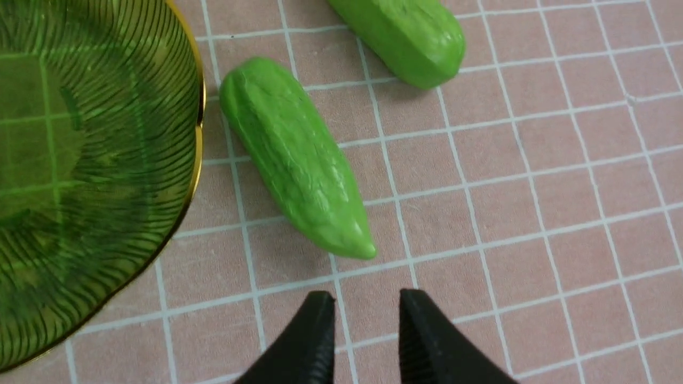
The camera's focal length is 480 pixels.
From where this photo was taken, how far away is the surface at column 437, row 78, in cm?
30.2 centimeters or so.
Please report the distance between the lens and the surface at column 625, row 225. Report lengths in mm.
345 millimeters or so.
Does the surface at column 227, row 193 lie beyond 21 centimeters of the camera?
Yep.
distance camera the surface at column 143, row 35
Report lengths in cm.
I'd say 27.4 centimeters.
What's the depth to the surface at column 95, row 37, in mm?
Somewhere near 281 millimeters.
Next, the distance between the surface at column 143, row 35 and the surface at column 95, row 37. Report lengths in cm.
It's about 3.2 centimeters.
